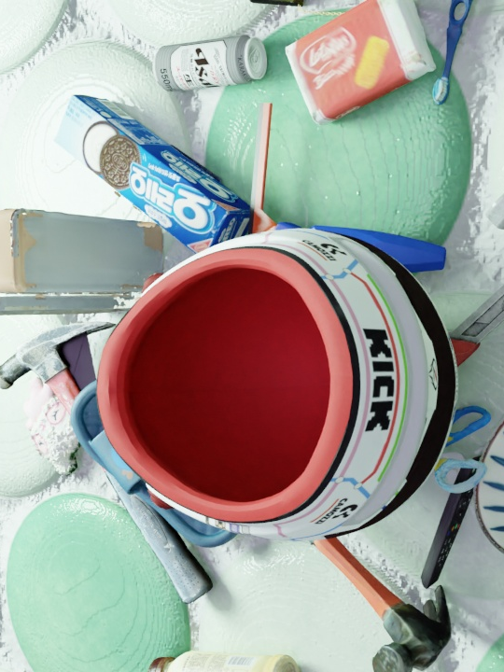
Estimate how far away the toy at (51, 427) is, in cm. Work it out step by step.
Edges: (37, 379), (64, 475)
Actual span ≈ 11.4 cm
Span in pixels = √((64 − 37)² + (475 − 379)²) = 100 px
Focal length ≈ 860 px
Distance from the camera = focal length × actual span ÷ span in pixels = 860 × 11.4 ÷ 100 = 98.0 cm
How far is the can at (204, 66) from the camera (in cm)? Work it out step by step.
Edges: (155, 71), (266, 56)
Actual span ≈ 10.7 cm
Span in pixels = √((266 − 155)² + (71 − 56)²) = 112 px
Distance from the camera = focal length × actual span ÷ span in pixels = 860 × 10.7 ÷ 112 = 82.2 cm
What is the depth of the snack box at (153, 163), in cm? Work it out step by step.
Edges: (69, 100), (242, 236)
Actual span ≈ 22.0 cm
Span in pixels = √((242 − 69)² + (236 − 100)²) = 220 px
Distance from the camera = focal length × actual span ÷ span in pixels = 860 × 22.0 ÷ 220 = 86.0 cm
